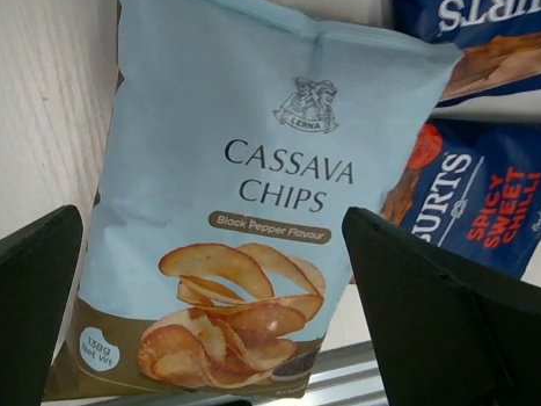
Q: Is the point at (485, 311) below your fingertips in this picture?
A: yes
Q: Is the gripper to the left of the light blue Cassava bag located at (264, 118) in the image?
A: yes
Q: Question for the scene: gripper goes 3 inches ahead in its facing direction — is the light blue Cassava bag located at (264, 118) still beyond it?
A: no
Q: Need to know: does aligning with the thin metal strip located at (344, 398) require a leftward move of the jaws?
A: no
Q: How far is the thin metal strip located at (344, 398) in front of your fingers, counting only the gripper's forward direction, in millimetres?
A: 13
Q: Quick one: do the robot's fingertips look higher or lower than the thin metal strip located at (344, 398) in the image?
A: higher
